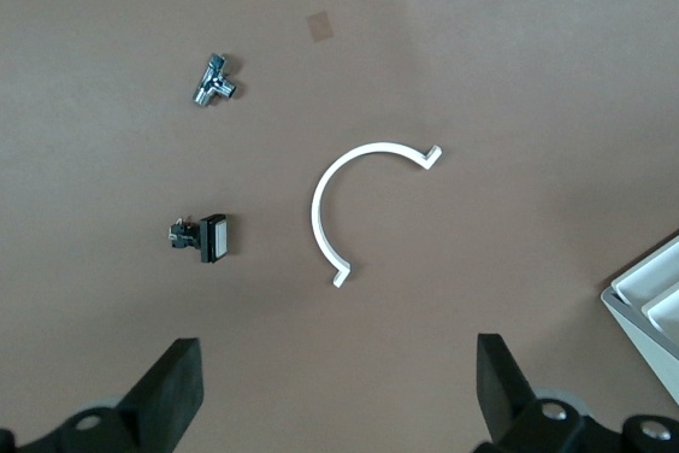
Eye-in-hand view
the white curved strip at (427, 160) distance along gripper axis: 36.4 cm
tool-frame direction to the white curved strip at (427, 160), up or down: up
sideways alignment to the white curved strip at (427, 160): 7.3 cm right
